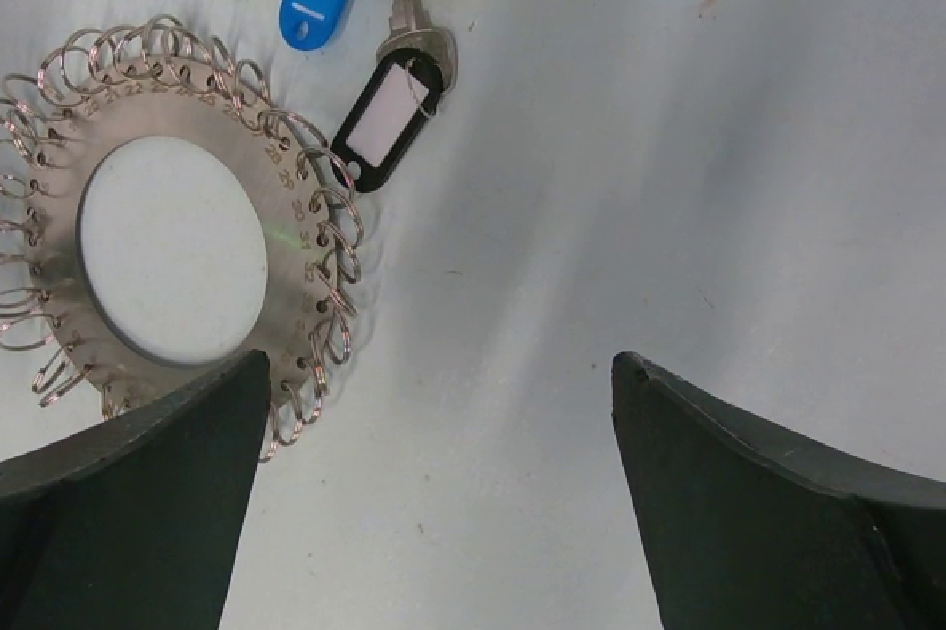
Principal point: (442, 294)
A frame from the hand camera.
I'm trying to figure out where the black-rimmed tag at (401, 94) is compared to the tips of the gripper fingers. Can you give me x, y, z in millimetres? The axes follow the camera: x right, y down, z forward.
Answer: (-12, -79, 43)
